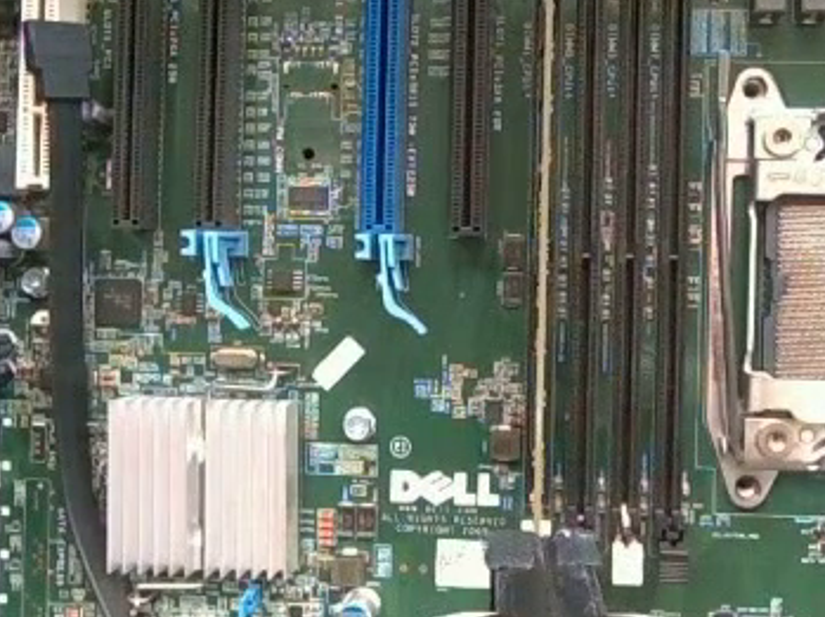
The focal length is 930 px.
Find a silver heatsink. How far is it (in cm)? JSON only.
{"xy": [202, 471], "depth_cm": 22.0}
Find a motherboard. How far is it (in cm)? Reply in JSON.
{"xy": [580, 164], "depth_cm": 22.1}
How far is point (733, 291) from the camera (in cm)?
21.9
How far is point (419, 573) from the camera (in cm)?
22.5
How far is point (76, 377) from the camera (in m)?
0.226
